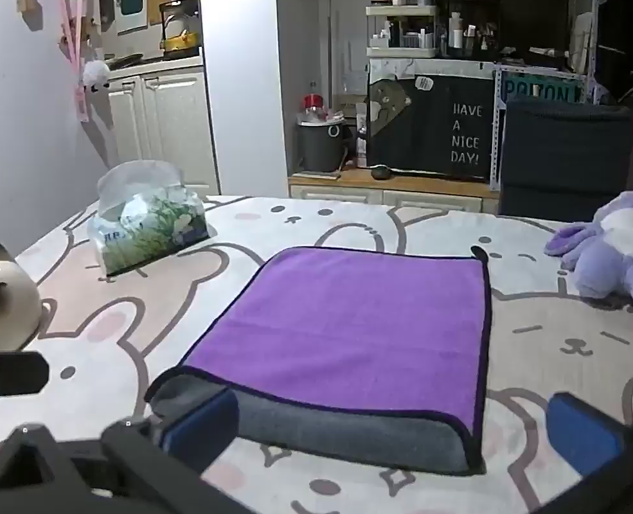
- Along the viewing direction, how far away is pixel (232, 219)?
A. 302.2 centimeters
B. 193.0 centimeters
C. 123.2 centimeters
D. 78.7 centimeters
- D.
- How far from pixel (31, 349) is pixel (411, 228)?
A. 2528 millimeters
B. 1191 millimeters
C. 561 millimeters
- C.
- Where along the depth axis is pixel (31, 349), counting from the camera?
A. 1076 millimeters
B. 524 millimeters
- B.
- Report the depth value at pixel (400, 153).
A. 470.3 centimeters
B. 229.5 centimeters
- B.
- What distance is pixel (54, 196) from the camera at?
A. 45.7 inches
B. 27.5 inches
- A.
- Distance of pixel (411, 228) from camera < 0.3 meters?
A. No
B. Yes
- A.
